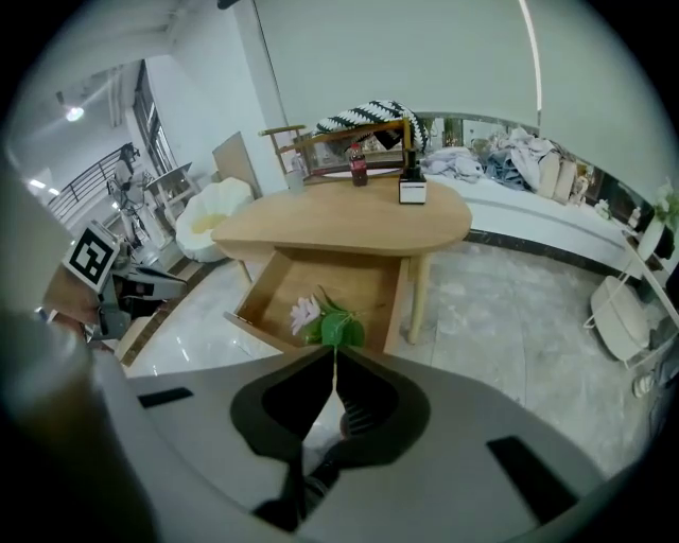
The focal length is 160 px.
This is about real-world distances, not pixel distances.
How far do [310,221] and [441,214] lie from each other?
0.327m

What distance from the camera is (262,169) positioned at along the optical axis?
1.195 m

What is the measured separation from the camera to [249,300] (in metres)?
0.359

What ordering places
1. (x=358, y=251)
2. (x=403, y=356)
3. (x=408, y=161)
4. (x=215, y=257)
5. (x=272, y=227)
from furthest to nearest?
1. (x=215, y=257)
2. (x=403, y=356)
3. (x=272, y=227)
4. (x=408, y=161)
5. (x=358, y=251)

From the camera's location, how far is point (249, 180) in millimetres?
1321

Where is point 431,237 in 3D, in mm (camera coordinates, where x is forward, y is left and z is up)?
(266, -171, 58)

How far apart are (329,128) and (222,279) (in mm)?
1248

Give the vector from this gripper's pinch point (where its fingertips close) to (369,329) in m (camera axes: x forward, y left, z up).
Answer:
(0.190, -0.069, -0.065)

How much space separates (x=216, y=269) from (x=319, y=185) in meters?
1.205

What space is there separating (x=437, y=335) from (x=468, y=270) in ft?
1.425

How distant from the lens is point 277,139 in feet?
3.325

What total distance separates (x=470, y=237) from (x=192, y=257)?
215.4cm

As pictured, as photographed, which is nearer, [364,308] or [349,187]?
[364,308]

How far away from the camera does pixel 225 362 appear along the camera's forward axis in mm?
610

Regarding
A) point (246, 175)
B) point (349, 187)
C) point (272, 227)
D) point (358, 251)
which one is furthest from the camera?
point (246, 175)

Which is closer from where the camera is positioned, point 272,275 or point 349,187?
point 272,275

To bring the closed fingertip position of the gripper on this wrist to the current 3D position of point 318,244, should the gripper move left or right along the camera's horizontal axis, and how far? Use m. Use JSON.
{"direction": "left", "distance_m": 0.032}

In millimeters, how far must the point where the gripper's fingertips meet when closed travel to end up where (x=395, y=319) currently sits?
165

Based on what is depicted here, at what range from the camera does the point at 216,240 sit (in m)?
0.523

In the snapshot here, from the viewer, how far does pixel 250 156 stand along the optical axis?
114.3 centimetres

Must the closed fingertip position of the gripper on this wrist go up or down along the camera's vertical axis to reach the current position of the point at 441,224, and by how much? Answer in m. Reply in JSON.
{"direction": "up", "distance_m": 0.144}

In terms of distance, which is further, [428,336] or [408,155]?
[428,336]

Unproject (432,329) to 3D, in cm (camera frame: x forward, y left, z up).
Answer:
(56.0, -37.6, -24.2)

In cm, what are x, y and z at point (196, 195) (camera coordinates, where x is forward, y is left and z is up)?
(128.6, 149.2, 77.3)

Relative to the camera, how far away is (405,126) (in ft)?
1.503

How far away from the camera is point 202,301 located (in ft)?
3.187

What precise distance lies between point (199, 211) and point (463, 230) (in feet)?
6.626
